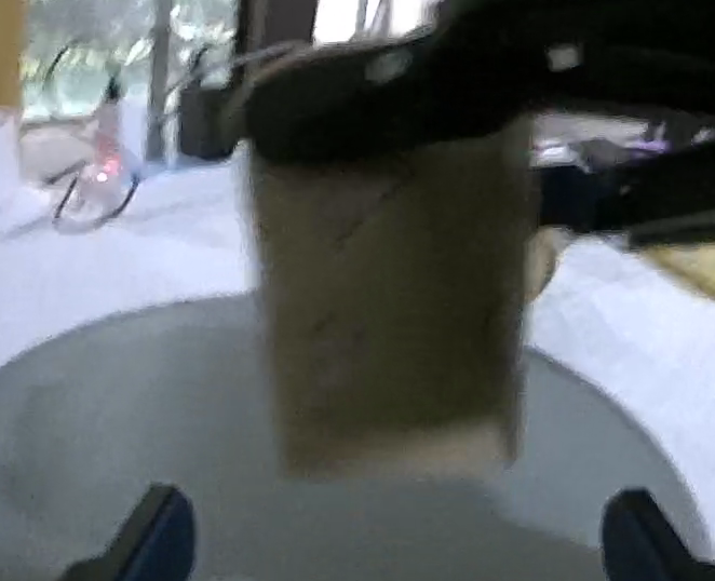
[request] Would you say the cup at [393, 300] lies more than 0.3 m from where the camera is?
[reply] no
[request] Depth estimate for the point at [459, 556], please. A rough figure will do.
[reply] 0.21 m from the camera.
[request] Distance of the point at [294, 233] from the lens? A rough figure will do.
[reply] About 0.12 m.
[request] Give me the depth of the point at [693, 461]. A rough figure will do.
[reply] It's 0.27 m away.
